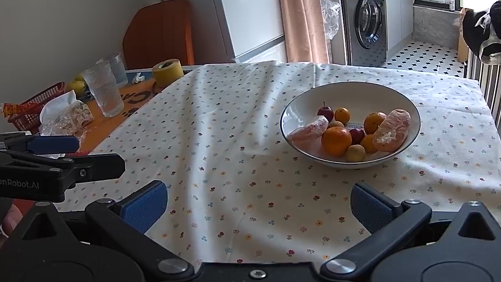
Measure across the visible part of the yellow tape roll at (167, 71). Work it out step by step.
Actual size ≈ 7.8 cm
Edge pixels: (154, 78), (181, 67)
Apparent size = √((181 - 154)² + (78 - 67)²) = 29 px
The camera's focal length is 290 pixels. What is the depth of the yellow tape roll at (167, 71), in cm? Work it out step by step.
Depth = focal length · actual size / apparent size = 290 · 7.8 / 29 = 78.0 cm
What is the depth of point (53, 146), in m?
0.239
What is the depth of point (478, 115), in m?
0.386
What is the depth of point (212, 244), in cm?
30.7
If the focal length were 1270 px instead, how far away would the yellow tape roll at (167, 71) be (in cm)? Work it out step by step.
Depth = focal length · actual size / apparent size = 1270 · 7.8 / 29 = 341.6 cm
